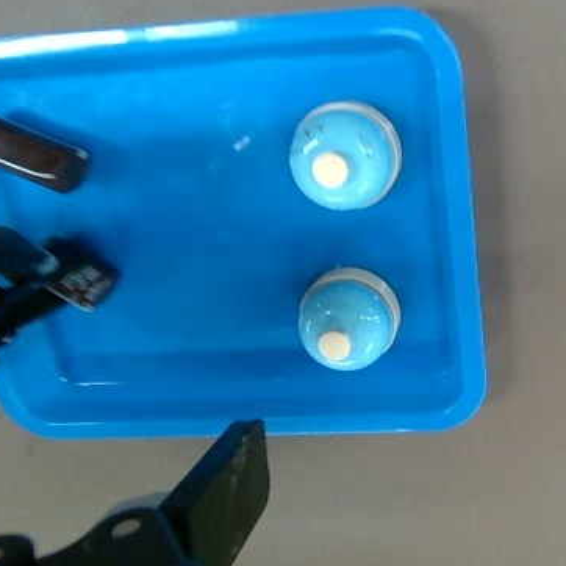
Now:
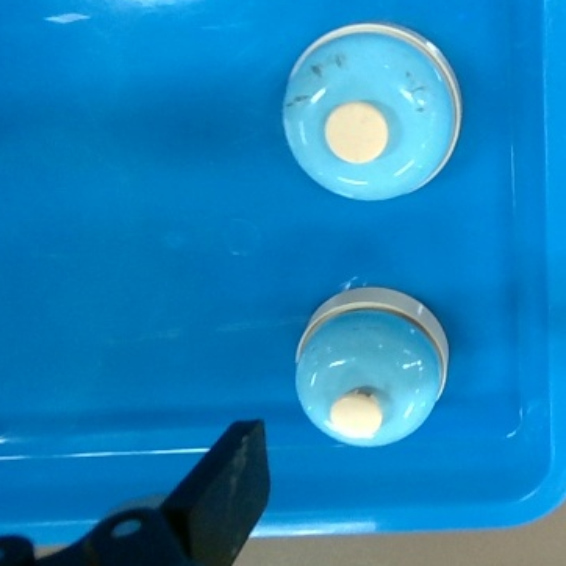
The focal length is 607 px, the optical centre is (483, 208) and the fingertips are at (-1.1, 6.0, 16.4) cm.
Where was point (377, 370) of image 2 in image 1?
[348, 318]
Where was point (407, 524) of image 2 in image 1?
[371, 427]
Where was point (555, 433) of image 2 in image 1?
[465, 363]
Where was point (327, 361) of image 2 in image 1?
[317, 313]
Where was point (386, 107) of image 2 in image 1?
[348, 154]
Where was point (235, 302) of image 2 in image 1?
[259, 277]
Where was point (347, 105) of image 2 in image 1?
[324, 154]
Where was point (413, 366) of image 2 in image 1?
[372, 318]
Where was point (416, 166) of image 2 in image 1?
[370, 188]
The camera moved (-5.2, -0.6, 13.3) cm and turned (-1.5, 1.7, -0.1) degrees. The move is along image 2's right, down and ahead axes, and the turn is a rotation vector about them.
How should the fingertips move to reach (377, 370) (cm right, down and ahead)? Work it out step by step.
In image 1: (348, 318)
Lens distortion: small
Without the rotation = (348, 318) rotated by (1.5, -1.7, 0.1) degrees = (329, 302)
Parallax in y = 302 − 370 = -68 px
Pixels from centre = 302 − 208 = 94 px
Depth = (focal length × move down − pixels from centre × move ahead) ÷ parallax = (607 × (-0.6) − 94 × 13.3) ÷ (-68) = (-364.2 − 1250.2) ÷ (-68) = -1614.4 ÷ (-68) = 23.7 cm
Right of the camera = (x − centre x) × depth ÷ focal length = (377 − 483) × 23.7 ÷ 607 = -4.1 cm
Down from the camera = (y − centre y) × depth ÷ focal length = (370 − 208) × 23.7 ÷ 607 = 6.3 cm
Offset = (right, down, depth) − fingertips = (-4.1, 6.3, 23.7) − (-1.1, 6.0, 16.4) = (-3.0, 0.3, 7.3) cm
Between the fingers? no
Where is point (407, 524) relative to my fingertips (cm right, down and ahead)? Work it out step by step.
In image 1: (371, 427)
Lens distortion: small
Without the rotation = (371, 427) rotated by (1.5, -1.7, 0.1) degrees = (353, 410)
Parallax in y = 410 − 524 = -114 px
Pixels from centre = 410 − 208 = 202 px
Depth = (focal length × move down − pixels from centre × move ahead) ÷ parallax = (607 × (-0.6) − 202 × 13.3) ÷ (-114) = (-364.2 − 2686.6) ÷ (-114) = -3050.8 ÷ (-114) = 26.8 cm
Right of the camera ≈ -3.4 cm
Down from the camera ≈ 14.1 cm
Offset = (right, down, depth) − fingertips = (-3.4, 14.1, 26.8) − (-1.1, 6.0, 16.4) = (-2.3, 8.1, 10.4) cm
Between the fingers? no
